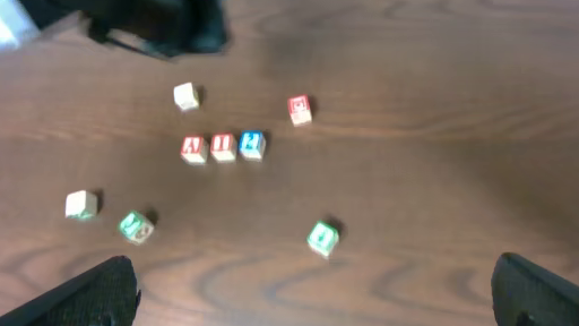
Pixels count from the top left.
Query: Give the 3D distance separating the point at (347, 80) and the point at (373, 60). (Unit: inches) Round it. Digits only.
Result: 2
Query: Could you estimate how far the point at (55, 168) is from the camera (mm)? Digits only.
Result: 638
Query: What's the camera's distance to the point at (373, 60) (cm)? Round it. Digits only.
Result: 60
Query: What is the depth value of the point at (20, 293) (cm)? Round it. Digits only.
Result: 55
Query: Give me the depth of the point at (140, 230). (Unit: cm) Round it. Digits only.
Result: 53
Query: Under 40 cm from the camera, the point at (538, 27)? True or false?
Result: False.
